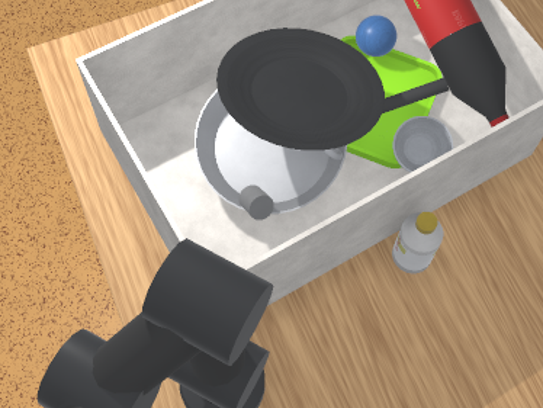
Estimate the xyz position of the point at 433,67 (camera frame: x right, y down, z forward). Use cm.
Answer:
(27.9, -23.5, 146.4)

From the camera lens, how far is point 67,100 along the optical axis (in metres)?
1.46

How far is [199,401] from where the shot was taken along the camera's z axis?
122.7cm

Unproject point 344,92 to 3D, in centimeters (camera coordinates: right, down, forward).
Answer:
(11.0, -16.8, 128.1)

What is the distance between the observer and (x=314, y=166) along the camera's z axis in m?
1.36

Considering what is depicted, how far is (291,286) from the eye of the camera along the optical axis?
4.261 feet

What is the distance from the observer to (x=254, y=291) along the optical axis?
857mm

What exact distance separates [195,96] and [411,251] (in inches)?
18.26

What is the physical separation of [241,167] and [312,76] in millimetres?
191

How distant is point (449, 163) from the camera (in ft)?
3.94

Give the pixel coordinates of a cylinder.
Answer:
[256, 202]

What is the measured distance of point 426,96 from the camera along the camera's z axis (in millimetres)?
1312

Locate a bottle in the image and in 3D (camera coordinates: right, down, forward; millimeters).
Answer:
[450, 25], at (264, -263, 1245)

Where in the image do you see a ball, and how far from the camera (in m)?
[376, 35], 1.413 m

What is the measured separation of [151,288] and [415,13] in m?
0.65

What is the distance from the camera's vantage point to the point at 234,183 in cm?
136.4
